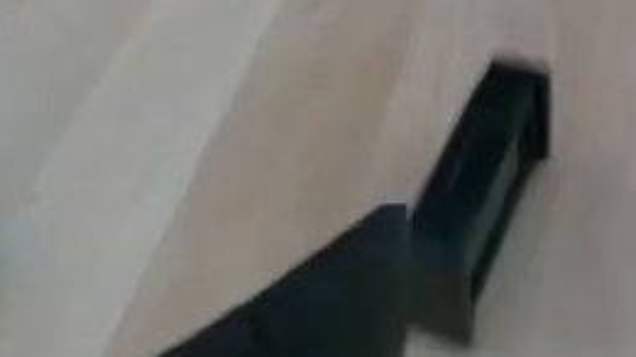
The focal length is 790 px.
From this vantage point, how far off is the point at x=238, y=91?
The point at x=238, y=91 sits about 249 mm away.
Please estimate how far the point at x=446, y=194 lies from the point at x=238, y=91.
Best guess: 96 mm.
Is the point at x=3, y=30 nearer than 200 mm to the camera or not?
no
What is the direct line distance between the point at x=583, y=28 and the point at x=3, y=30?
~196 mm
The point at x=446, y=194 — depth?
174 mm or so.
